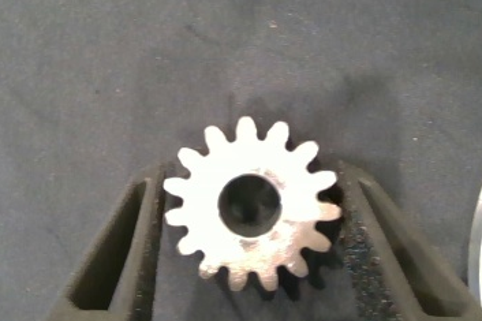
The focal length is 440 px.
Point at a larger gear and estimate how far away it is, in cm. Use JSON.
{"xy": [247, 164], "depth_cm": 11.3}
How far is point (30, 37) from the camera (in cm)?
13.3
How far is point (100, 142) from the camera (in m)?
0.134
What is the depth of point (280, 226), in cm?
11.3
